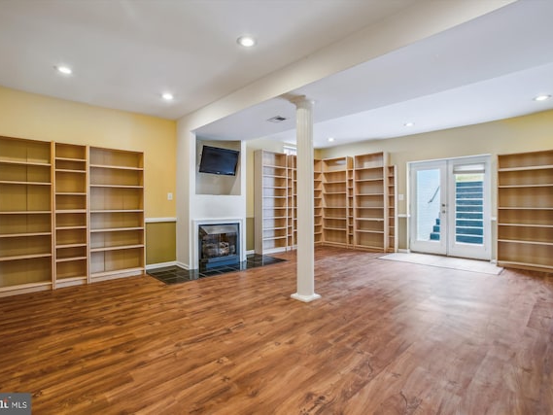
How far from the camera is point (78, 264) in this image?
4.25 m

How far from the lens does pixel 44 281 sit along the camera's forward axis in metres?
3.95

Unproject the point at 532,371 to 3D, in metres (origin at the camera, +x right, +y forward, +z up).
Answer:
(1.79, 1.97, -1.15)

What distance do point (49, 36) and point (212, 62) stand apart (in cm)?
152

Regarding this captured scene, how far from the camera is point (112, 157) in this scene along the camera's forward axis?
4.59 m

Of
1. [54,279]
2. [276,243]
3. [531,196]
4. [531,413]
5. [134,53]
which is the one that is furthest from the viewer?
[276,243]

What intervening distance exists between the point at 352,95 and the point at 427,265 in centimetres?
366

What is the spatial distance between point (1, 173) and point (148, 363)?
3541mm

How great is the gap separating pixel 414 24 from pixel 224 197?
158 inches

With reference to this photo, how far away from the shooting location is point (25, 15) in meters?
2.34

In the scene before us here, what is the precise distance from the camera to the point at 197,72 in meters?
3.38

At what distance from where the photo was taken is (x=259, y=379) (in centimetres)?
189

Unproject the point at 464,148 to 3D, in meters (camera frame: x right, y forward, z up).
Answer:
(3.86, 5.79, 1.22)

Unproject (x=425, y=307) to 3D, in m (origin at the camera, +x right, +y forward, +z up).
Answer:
(1.69, 3.18, -1.14)

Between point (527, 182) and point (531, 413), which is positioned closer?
point (531, 413)

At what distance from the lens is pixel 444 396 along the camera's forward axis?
1.72 meters

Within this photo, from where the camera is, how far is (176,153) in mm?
5313

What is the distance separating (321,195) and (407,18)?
19.2 feet

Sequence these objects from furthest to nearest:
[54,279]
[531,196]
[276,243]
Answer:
[276,243] → [531,196] → [54,279]

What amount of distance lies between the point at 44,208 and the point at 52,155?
0.77 m

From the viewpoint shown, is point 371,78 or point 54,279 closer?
point 371,78

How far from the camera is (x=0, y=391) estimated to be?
5.83 feet

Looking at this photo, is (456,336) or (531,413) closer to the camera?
(531,413)
